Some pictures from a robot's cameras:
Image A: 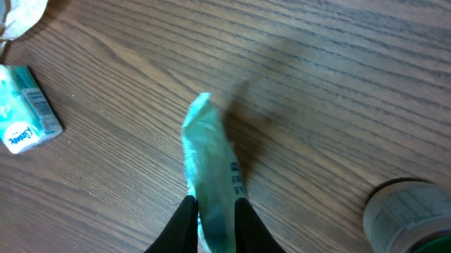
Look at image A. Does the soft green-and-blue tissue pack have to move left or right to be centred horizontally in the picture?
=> Right
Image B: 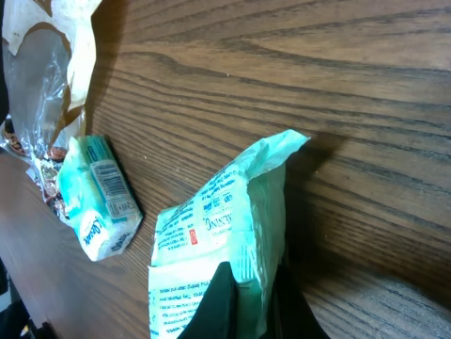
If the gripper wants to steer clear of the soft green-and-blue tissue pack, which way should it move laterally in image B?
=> Right
